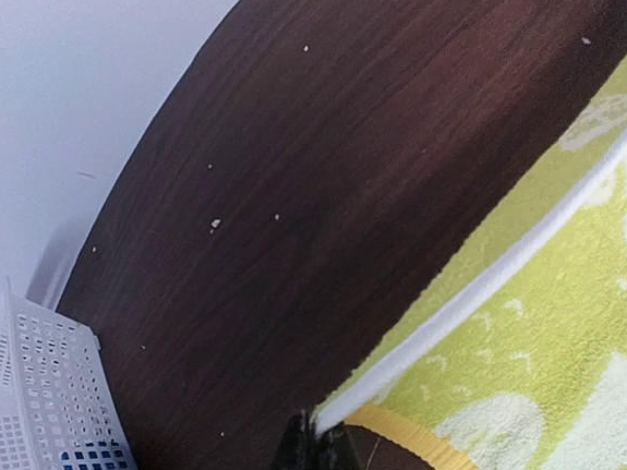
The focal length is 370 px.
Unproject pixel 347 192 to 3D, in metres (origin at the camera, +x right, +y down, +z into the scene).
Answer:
(0.018, -0.023, 0.194)

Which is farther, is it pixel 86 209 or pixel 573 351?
pixel 86 209

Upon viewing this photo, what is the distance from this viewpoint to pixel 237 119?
0.849ft

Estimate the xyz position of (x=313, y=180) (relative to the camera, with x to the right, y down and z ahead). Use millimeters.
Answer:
(0, -31, 208)

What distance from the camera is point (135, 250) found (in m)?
0.305

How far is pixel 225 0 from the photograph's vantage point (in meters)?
0.298

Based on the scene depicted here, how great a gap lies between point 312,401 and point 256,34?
0.903ft

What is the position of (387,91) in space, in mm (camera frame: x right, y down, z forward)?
(41, -81, 192)

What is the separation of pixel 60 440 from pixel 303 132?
0.280 metres

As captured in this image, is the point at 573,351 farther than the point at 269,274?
No

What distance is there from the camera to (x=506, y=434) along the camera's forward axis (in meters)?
0.123

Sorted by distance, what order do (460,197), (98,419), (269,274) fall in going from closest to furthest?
(460,197) < (269,274) < (98,419)

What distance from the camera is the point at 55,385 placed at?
9.03 inches

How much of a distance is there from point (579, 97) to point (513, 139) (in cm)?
4.1

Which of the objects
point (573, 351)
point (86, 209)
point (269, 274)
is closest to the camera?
point (573, 351)

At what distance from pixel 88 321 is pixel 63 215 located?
123mm

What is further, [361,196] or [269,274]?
[269,274]

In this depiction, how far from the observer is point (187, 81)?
1.045ft

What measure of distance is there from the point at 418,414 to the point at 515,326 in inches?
2.25

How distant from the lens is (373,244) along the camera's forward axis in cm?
17.9

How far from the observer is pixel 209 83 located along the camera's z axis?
29.4cm

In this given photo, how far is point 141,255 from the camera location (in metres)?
0.298

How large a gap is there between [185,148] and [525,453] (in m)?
0.307
